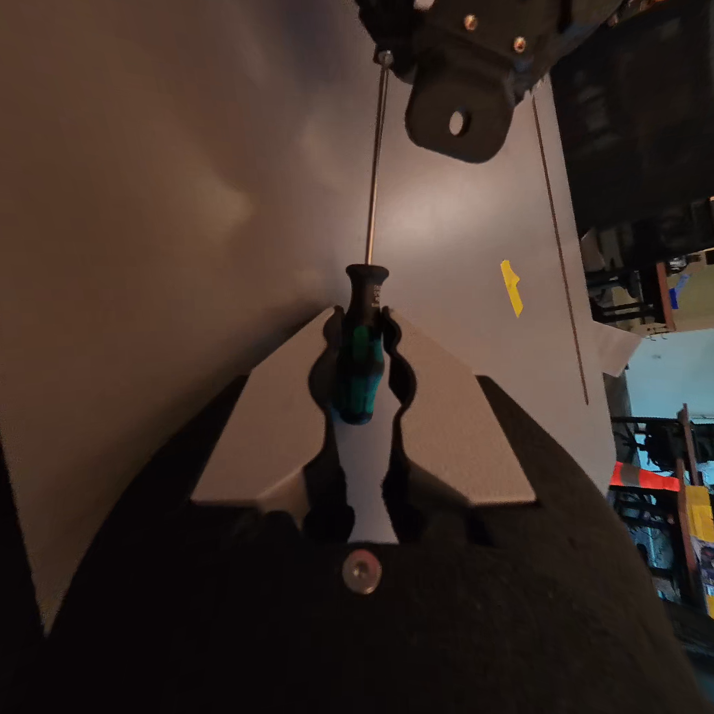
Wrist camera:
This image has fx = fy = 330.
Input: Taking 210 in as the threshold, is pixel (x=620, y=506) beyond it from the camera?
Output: no
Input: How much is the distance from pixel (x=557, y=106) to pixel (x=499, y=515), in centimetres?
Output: about 112.6 cm
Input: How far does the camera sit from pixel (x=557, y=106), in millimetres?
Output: about 808 mm
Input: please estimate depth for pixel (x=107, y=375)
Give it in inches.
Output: about 3.7 in
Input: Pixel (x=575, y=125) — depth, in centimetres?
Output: about 80.0 cm
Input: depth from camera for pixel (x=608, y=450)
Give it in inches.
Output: about 22.3 in
